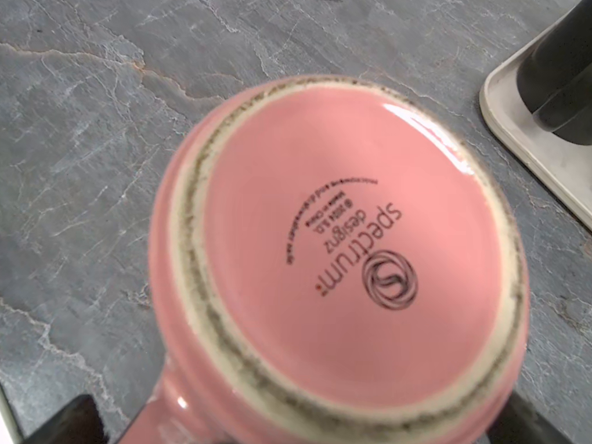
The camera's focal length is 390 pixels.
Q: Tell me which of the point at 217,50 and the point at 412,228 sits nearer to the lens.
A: The point at 412,228.
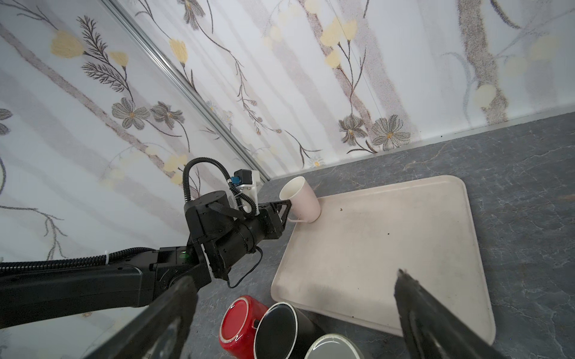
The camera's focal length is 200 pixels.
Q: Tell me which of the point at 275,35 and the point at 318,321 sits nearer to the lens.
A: The point at 318,321.
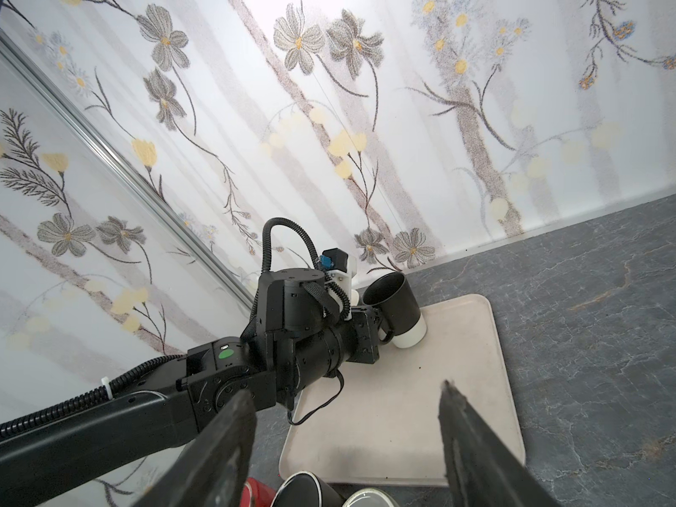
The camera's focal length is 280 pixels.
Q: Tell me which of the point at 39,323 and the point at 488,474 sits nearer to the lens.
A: The point at 488,474.
